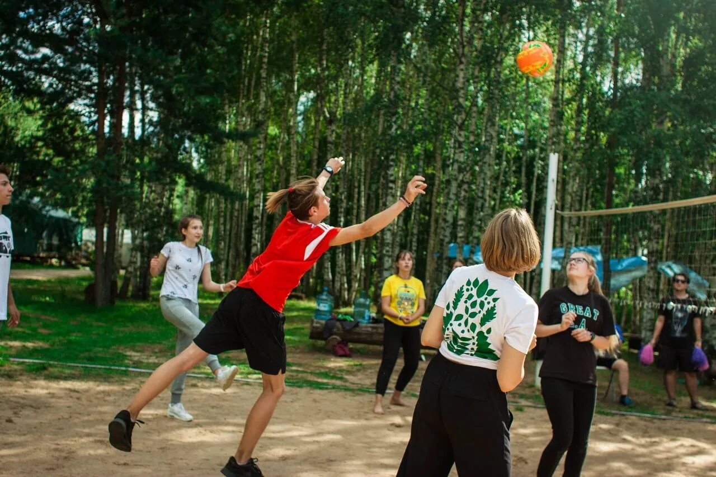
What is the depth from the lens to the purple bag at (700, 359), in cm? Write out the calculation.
Opposite edges: (694, 346), (704, 370)
Physical size across the view ≈ 34.7 cm
Size in the image = √((704 − 694)² + (370 − 346)²) = 26 px
Focal length ≈ 710 px
Depth = focal length × physical size ÷ size in the image = 710 × 34.7 ÷ 26 = 947.6 cm
